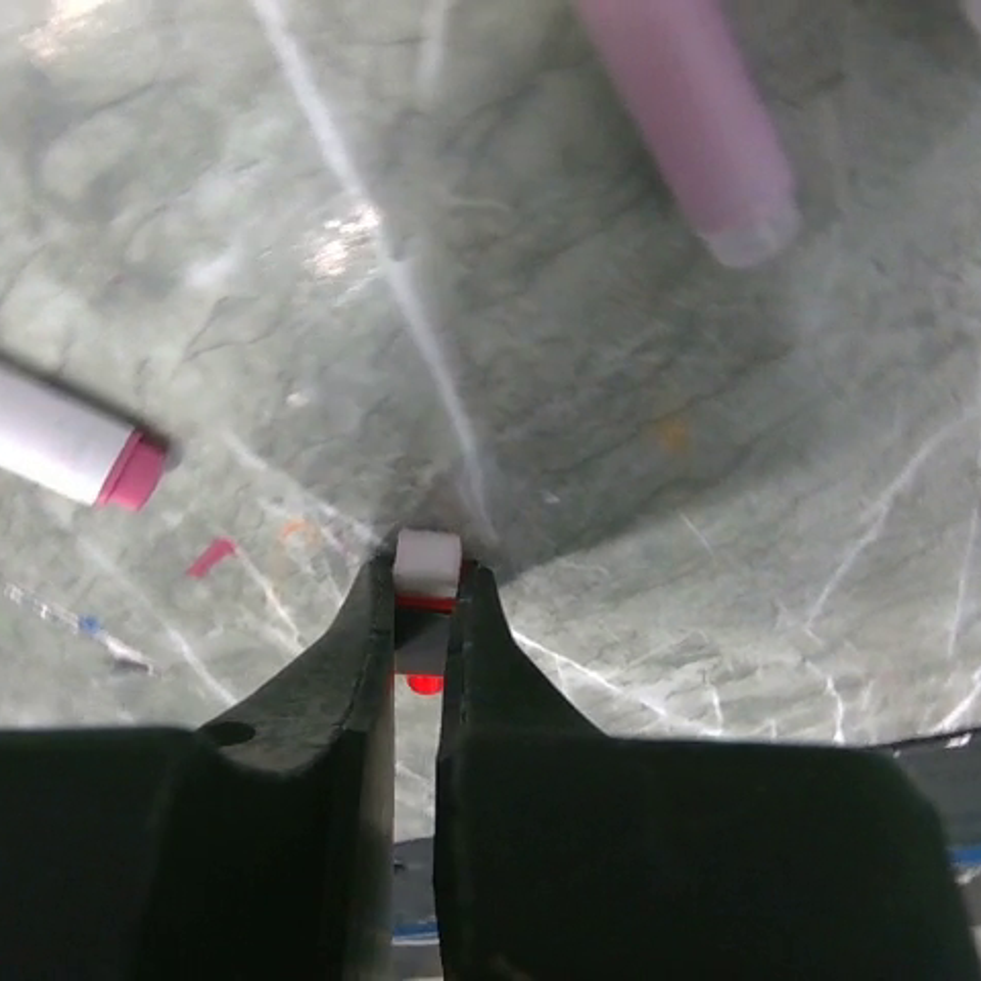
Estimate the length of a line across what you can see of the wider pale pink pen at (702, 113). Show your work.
True span ~ 1.2 cm
Edge pixels: (644, 142), (755, 87)
Span in pixels = sqrt((755 - 644)**2 + (142 - 87)**2) = 124 px
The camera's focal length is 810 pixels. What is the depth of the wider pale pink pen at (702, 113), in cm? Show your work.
Depth = focal length * true span / span in pixels = 810 * 1.2 / 124 = 7.8 cm
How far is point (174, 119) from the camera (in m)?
0.093
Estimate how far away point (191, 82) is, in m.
0.090
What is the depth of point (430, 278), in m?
0.105
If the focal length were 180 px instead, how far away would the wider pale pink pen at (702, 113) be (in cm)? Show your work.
Depth = focal length * true span / span in pixels = 180 * 1.2 / 124 = 1.7 cm
